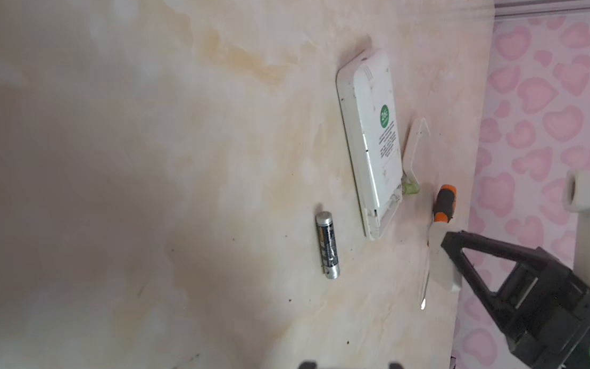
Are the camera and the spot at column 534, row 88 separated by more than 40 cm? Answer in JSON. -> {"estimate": true}
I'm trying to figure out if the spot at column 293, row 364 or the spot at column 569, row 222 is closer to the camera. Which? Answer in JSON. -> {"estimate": "spot at column 293, row 364"}
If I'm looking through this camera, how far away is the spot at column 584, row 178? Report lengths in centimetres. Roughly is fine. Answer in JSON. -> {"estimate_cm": 24}
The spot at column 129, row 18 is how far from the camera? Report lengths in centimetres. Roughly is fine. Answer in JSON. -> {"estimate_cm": 12}
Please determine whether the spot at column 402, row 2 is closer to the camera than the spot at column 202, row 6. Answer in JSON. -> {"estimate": false}
